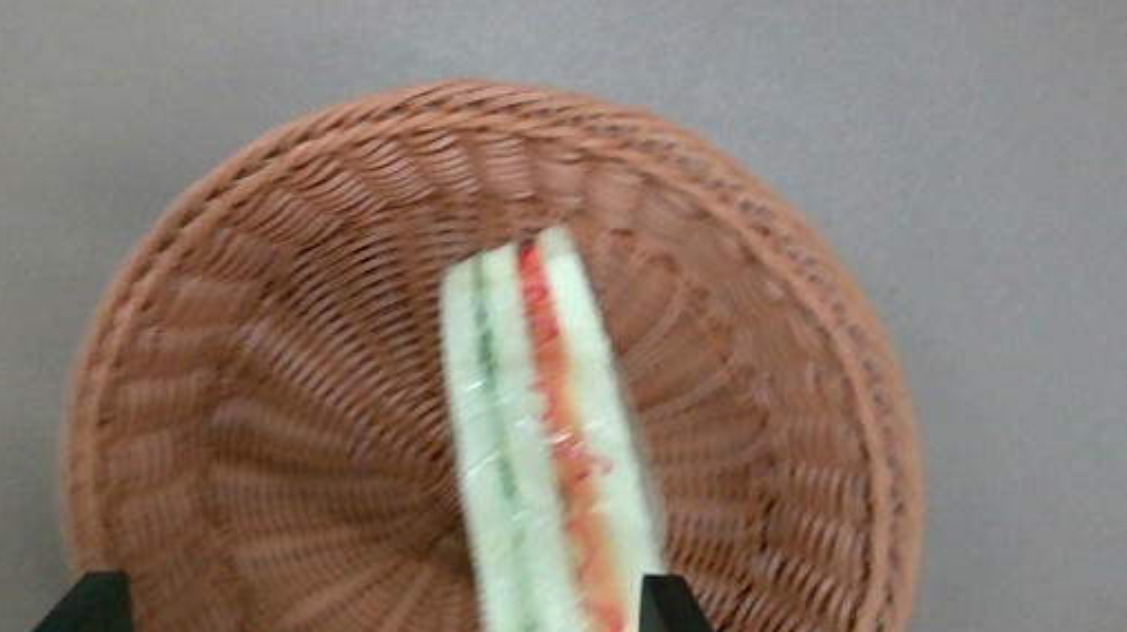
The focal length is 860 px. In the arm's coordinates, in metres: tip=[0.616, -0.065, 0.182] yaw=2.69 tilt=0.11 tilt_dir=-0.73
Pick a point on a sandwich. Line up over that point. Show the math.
Sandwich: pixel (544, 477)
Going straight down, the gripper lands at: (449, 439)
Gap right in the picture ≈ 0.029 m
Gap up in the picture ≈ -0.006 m
Picture right, in the arm's axes = (cos(yaw), sin(yaw)) = (cos(2.69), sin(2.69)) = (-0.900, 0.436)
Picture up, in the arm's axes = (-sin(yaw), cos(yaw)) = (-0.436, -0.900)
Move = gap right × picture right + gap up × picture up = 0.029 × (-0.900, 0.436) + (-0.006) × (-0.436, -0.900) = (-0.023, 0.018) m
Goal = tip + move = (0.616, -0.065) + (-0.023, 0.018) = (0.593, -0.047) m
Length of the move = √((-0.023)² + 0.018²) = 0.029 m
Lined up before moving (within 0.02 m)? 0.029 ≥ 0.02, so no
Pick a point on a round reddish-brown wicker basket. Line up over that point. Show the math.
Round reddish-brown wicker basket: pixel (296, 433)
Going straight down, the gripper lands at: (449, 439)
Gap right in the picture ≈ -0.069 m
Gap up in the picture ≈ -0.019 m
Picture right, in the arm's axes = (cos(yaw), sin(yaw)) = (cos(2.69), sin(2.69)) = (-0.900, 0.436)
Picture up, in the arm's axes = (-sin(yaw), cos(yaw)) = (-0.436, -0.900)
Move = gap right × picture right + gap up × picture up = -0.069 × (-0.900, 0.436) + (-0.019) × (-0.436, -0.900) = (0.070, -0.013) m
Goal = tip + move = (0.616, -0.065) + (0.070, -0.013) = (0.686, -0.078) m
Length of the move = √(0.070² + (-0.013)²) = 0.071 m
Lined up before moving (within 0.02 m)? 0.071 ≥ 0.02, so no
